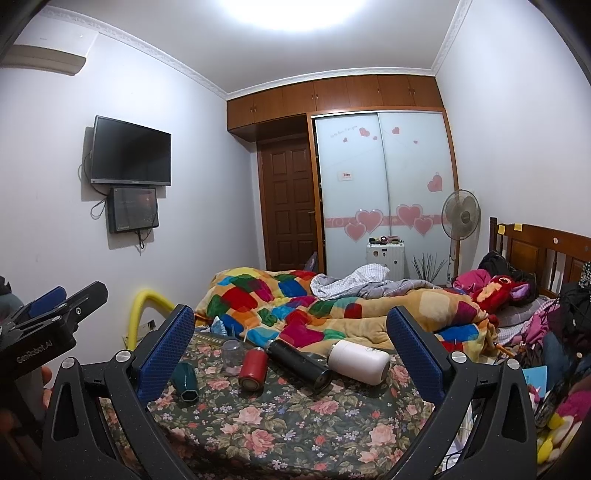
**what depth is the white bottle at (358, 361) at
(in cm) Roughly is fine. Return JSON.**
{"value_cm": 43}

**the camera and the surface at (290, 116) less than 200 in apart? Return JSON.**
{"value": true}

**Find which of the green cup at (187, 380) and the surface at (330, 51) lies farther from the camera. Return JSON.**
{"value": "surface at (330, 51)"}

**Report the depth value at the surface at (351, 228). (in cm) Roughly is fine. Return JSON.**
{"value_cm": 228}

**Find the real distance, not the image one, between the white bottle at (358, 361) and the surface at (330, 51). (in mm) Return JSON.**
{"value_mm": 2426}

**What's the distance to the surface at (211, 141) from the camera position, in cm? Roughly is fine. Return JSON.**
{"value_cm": 218}

